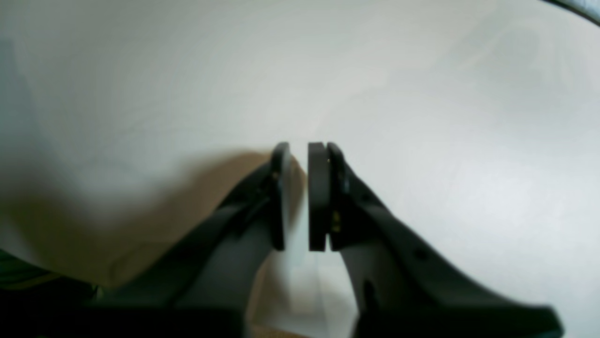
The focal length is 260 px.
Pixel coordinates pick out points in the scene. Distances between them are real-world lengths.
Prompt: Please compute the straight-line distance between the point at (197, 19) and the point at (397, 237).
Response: 6.4 inches

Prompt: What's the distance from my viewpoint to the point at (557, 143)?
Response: 5.0 inches

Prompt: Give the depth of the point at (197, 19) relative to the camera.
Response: 5.9 inches

